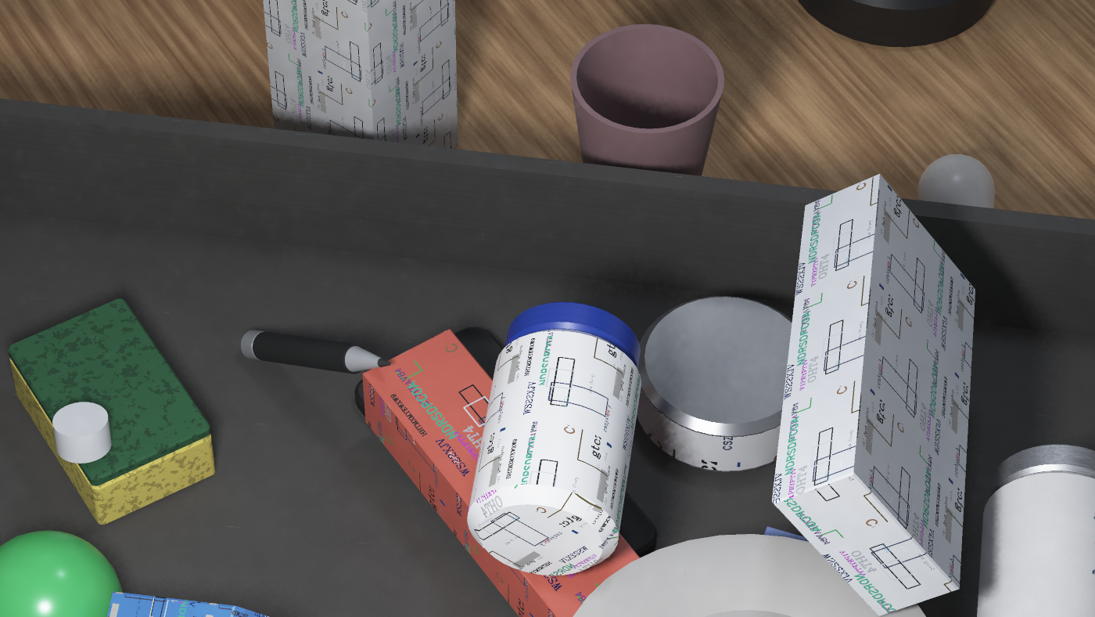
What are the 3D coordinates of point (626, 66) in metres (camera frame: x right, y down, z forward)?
(0.039, -0.119, 1.483)

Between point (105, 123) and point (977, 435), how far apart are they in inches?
17.43

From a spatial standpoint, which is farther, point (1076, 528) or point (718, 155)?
point (718, 155)

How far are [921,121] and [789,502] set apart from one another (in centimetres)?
38.1

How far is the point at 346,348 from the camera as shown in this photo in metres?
1.38

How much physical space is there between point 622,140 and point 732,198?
59mm

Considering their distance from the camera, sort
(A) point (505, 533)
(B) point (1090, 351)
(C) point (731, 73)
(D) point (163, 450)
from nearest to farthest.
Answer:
(A) point (505, 533) < (D) point (163, 450) < (B) point (1090, 351) < (C) point (731, 73)

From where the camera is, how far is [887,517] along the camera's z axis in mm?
1231

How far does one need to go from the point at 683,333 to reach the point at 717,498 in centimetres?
8.0

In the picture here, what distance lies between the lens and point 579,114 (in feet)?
4.74

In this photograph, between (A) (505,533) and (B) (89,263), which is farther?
(B) (89,263)

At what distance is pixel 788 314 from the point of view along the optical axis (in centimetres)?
146.7

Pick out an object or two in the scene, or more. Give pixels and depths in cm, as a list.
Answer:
- cup (646, 96): 149.7 cm
- can (715, 382): 139.3 cm

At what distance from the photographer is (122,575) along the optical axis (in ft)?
4.47

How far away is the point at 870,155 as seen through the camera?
1.54 m

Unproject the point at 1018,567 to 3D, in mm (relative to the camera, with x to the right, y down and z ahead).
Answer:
(203, 111, 1293)

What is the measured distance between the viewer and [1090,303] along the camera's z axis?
1441 millimetres

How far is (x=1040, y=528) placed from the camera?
1.30m
